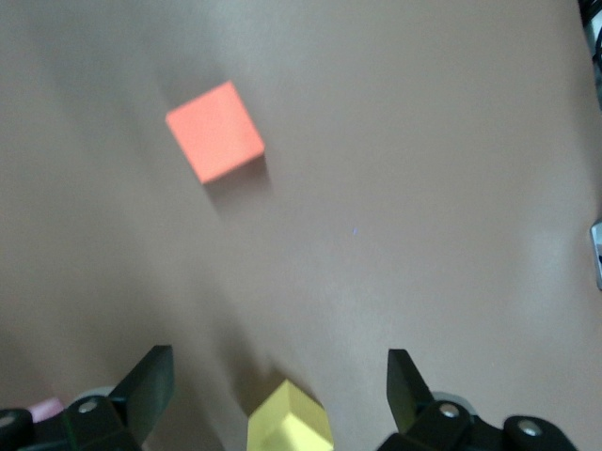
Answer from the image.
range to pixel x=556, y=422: 17.4 inches.
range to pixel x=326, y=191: 14.7 inches.
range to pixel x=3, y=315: 14.1 inches.
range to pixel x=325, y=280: 15.2 inches.
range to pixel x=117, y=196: 13.9 inches.
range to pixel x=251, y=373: 15.5 inches.
